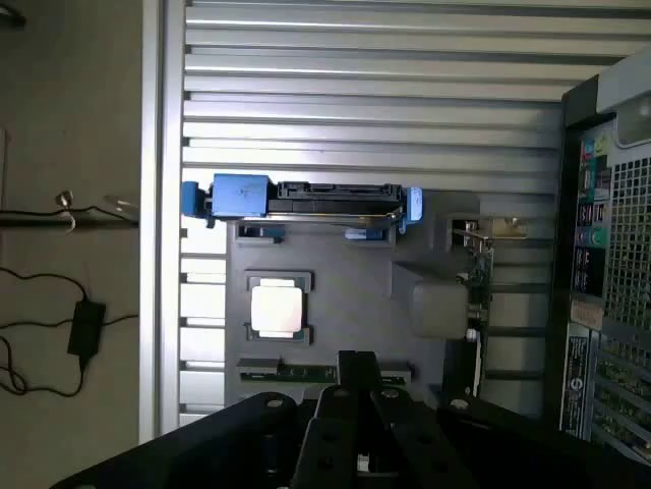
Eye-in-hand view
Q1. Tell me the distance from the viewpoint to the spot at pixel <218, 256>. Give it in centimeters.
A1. The spot at pixel <218, 256> sits about 35.7 centimeters away.

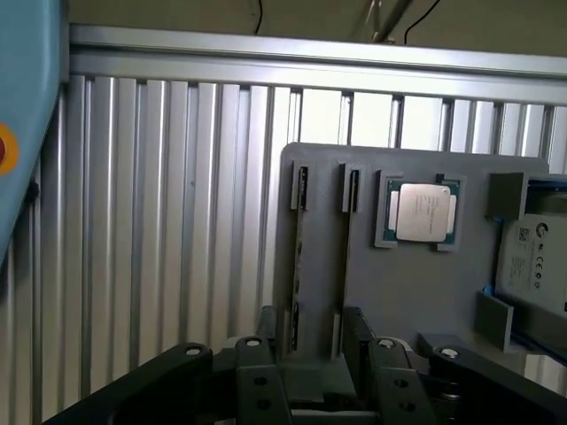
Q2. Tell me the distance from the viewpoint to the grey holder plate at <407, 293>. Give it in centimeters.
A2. The grey holder plate at <407, 293> sits about 27.4 centimeters away.

